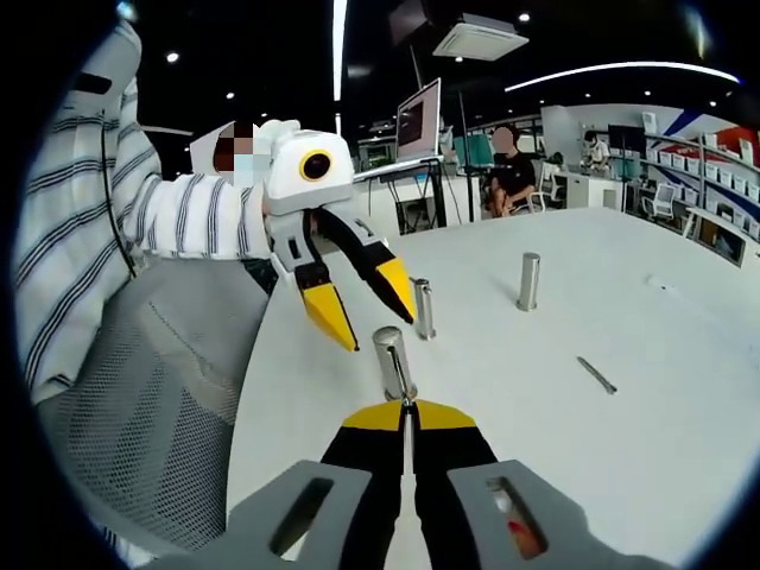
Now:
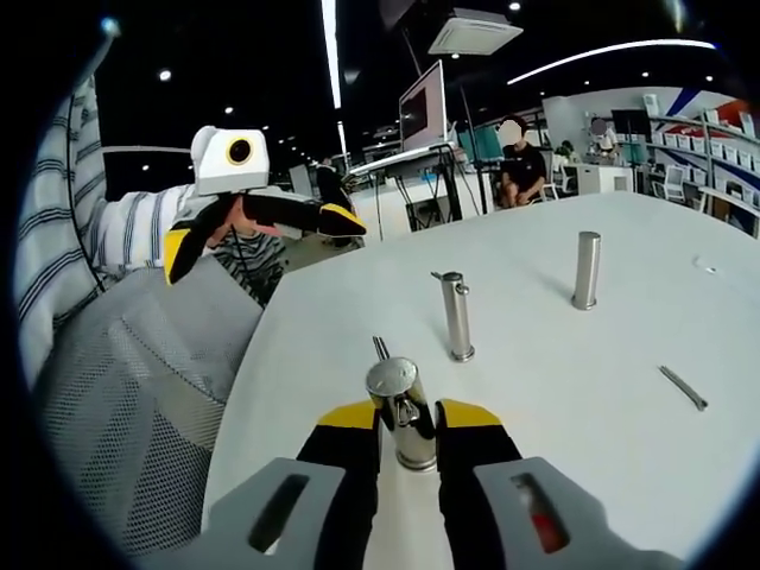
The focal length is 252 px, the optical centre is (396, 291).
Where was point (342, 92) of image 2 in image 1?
[343, 86]
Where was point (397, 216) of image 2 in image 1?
[386, 212]
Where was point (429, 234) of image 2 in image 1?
[412, 239]
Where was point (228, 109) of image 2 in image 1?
[230, 95]
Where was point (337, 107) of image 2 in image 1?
[337, 100]
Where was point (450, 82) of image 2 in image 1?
[451, 85]
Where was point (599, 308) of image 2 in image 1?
[538, 310]
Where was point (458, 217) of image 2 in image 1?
[442, 222]
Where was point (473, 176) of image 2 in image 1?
[462, 179]
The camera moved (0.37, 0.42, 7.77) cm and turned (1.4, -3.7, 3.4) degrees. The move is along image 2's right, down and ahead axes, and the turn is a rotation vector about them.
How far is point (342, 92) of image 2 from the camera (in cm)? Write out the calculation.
Match in image 1: (343, 86)
Lens distortion: too large to triangulate
Depth ≈ 296.1 cm
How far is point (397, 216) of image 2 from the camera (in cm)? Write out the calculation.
Match in image 1: (386, 212)
Lens distortion: small
With the camera's turn undone = (386, 212) rotated by (-1.4, 3.7, -3.4) degrees = (398, 219)
Disparity in y = 219 − 216 = 3 px, too small to triangulate
Depth ≈ 182.7 cm
